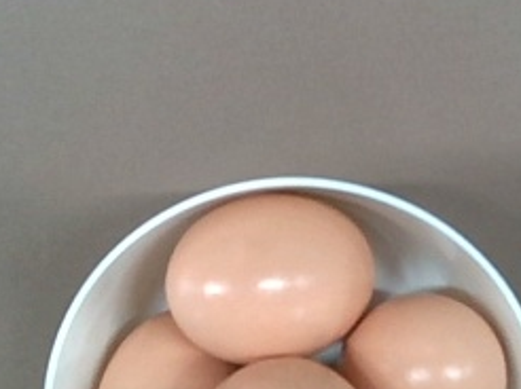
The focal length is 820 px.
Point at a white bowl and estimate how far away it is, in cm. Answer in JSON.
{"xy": [424, 254], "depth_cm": 21.2}
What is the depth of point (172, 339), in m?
0.202
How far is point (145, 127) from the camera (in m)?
0.228
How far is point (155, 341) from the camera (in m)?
0.202
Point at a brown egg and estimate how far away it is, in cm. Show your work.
Location: (274, 269)
Edges: (165, 288), (373, 262)
Size in pixels = √((373 − 165)² + (288 − 262)²) = 210 px
Actual size ≈ 5.1 cm
Distance from the camera = focal length × actual size / size in pixels = 820 × 5.1 / 210 = 19.9 cm
